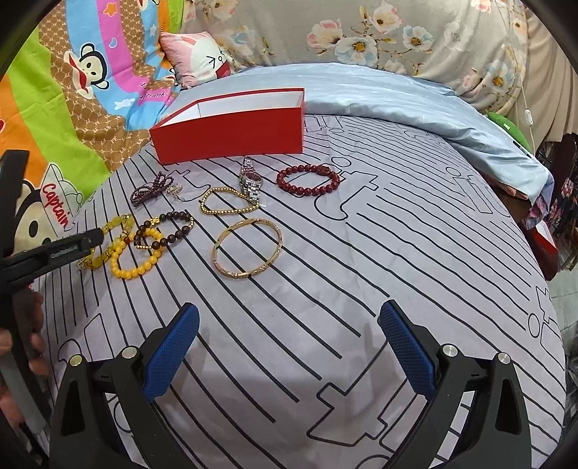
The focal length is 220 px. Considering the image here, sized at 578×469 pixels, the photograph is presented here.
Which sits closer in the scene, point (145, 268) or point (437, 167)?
point (145, 268)

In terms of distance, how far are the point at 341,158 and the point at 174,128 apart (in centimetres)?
23.7

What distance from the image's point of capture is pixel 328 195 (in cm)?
22.3

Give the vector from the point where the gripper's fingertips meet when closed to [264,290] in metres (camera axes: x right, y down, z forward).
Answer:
(-0.019, -0.003, 0.025)

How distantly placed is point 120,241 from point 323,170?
0.788 feet

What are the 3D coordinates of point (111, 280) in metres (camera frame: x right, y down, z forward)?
(-0.170, 0.036, 0.161)

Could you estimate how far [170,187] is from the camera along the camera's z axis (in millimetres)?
249

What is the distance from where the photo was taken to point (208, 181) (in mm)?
252

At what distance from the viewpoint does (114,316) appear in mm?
137

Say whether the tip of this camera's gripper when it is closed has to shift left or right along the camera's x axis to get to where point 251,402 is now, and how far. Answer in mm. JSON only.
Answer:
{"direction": "left", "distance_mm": 23}

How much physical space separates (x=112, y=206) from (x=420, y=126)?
0.588 m

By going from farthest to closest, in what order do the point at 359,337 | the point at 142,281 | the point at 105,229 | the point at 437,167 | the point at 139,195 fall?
the point at 437,167, the point at 139,195, the point at 105,229, the point at 142,281, the point at 359,337

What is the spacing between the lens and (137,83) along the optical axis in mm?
453

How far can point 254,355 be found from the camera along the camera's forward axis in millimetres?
124

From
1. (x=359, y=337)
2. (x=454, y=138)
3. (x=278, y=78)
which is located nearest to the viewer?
(x=359, y=337)

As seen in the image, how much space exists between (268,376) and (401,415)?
0.084 m

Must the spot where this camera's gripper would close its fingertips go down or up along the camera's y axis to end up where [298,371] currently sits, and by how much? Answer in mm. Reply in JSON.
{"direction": "down", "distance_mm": 39}

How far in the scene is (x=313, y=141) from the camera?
31.3 cm

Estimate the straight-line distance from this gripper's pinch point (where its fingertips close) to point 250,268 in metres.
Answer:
0.053

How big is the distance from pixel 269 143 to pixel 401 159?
0.613 feet

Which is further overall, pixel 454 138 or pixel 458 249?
pixel 454 138

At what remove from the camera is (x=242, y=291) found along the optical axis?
155 millimetres

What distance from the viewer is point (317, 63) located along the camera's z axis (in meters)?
0.890

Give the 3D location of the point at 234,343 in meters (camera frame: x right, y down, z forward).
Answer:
(-0.035, 0.064, 0.129)

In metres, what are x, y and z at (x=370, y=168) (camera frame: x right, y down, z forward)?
(0.100, -0.092, 0.256)

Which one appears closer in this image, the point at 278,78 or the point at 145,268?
the point at 145,268

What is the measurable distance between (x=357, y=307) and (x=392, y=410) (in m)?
0.075
